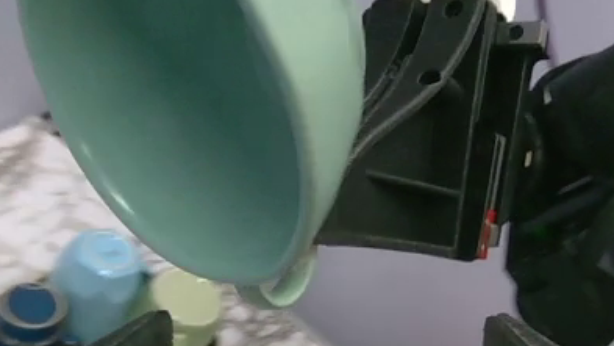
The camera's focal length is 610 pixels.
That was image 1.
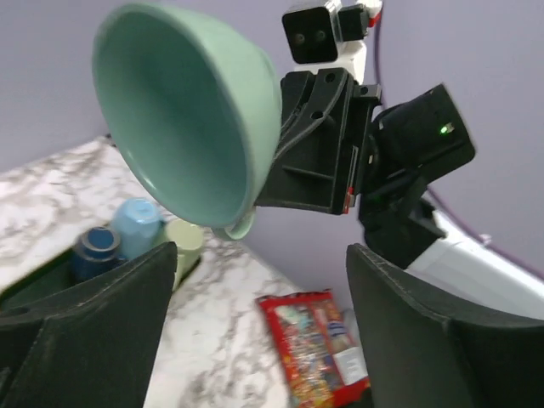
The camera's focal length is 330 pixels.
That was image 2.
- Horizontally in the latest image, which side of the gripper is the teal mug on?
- Left
